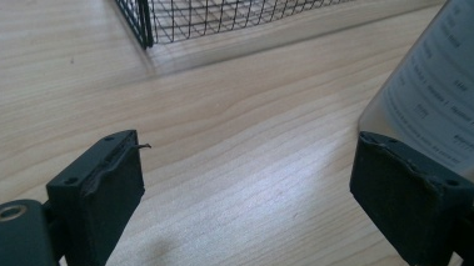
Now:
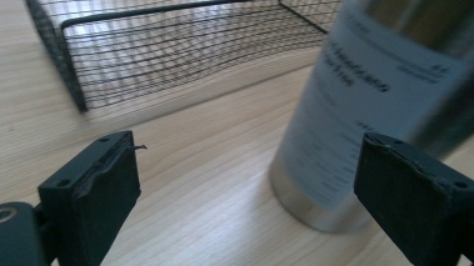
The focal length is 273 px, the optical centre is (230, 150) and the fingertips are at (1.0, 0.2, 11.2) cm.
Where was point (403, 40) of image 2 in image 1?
out of view
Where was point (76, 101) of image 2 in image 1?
[139, 38]
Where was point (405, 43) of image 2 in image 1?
out of view
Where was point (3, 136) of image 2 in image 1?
[64, 68]
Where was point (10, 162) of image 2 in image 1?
[72, 95]
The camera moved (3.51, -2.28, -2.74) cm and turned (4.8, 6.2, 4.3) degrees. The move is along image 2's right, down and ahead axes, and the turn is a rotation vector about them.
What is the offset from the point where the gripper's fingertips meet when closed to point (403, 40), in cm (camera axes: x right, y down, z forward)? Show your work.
Match in image 1: out of view, so can't triangulate
Depth by eye ≈ 10.2 cm
Right of the camera ≈ 6.6 cm
Down from the camera ≈ -4.2 cm
From the fingertips = (right, down, depth) - fingertips = (6.6, -4.2, 10.2) - (1.0, 0.2, 11.2) = (5.6, -4.4, -1.0) cm
Between the fingers? no
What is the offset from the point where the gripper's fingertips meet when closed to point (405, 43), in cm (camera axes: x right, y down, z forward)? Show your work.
Match in image 1: out of view, so can't triangulate
Depth by eye ≈ 10.2 cm
Right of the camera ≈ 6.7 cm
Down from the camera ≈ -4.1 cm
From the fingertips = (right, down, depth) - fingertips = (6.7, -4.1, 10.2) - (1.0, 0.2, 11.2) = (5.7, -4.3, -1.0) cm
Between the fingers? no
